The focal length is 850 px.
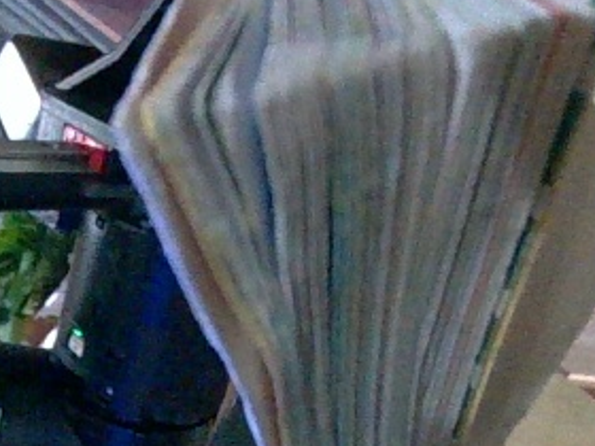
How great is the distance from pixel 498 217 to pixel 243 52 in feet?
0.076

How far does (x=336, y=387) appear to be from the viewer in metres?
0.068

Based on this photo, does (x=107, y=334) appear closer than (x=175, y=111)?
No

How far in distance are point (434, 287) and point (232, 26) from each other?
0.083 ft

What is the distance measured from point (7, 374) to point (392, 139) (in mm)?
208

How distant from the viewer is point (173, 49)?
62 mm

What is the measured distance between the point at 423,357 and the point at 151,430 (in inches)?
7.50

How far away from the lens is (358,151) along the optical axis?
0.060 m

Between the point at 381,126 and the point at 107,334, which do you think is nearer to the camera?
the point at 381,126

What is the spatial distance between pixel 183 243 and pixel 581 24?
3.3 cm

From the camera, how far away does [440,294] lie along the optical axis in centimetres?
6.7

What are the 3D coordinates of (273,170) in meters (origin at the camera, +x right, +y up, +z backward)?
(-0.002, 0.004, -0.060)

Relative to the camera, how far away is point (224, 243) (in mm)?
63

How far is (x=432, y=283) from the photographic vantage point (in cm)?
6.6

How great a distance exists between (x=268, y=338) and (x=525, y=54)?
28mm

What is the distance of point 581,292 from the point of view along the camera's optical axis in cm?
7.2

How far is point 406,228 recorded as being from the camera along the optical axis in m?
0.064

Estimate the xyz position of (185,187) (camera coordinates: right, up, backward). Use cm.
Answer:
(-0.8, 0.3, -6.1)

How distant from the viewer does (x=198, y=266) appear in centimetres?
6.4

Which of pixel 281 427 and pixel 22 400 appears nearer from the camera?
pixel 281 427

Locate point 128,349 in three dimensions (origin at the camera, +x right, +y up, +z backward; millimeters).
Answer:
(-47, -35, -237)
